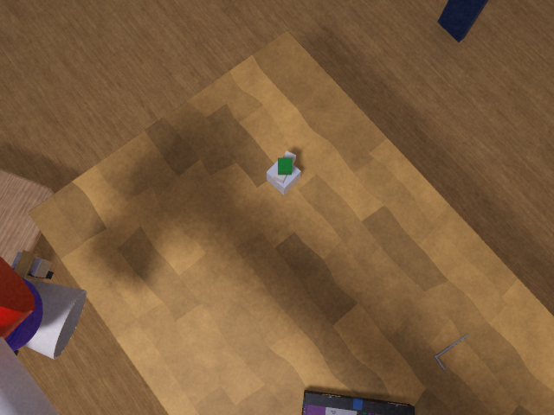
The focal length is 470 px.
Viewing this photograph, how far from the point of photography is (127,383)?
170.9 centimetres

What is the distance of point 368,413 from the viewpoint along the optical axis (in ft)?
2.655

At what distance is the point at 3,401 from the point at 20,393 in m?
0.012

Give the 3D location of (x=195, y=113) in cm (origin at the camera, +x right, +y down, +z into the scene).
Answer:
(-17.1, -19.6, 99.2)

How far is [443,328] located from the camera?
0.882m

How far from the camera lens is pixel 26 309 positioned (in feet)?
1.036

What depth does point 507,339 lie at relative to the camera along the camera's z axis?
87.8cm

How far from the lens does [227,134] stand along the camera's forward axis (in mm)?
980

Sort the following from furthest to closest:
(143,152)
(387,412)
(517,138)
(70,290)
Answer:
(517,138), (143,152), (387,412), (70,290)

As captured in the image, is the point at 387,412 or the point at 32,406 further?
the point at 387,412

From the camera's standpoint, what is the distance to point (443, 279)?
35.65 inches

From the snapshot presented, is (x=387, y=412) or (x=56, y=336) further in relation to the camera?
(x=387, y=412)

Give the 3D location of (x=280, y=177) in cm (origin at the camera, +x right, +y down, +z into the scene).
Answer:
(0.6, -5.6, 88.5)

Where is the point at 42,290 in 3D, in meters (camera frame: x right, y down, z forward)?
(-0.273, 0.097, 0.553)

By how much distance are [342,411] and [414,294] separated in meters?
0.253

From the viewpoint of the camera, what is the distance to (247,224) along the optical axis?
93.1 cm

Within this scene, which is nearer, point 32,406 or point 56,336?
point 32,406

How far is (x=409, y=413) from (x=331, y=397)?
0.135 meters

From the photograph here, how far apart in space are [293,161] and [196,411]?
1.594 feet

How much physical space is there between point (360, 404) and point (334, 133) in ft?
1.702

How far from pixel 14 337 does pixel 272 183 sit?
593 millimetres

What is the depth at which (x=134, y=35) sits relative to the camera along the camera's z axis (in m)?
2.076

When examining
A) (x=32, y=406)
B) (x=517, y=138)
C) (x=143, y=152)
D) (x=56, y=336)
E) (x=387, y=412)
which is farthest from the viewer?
(x=517, y=138)
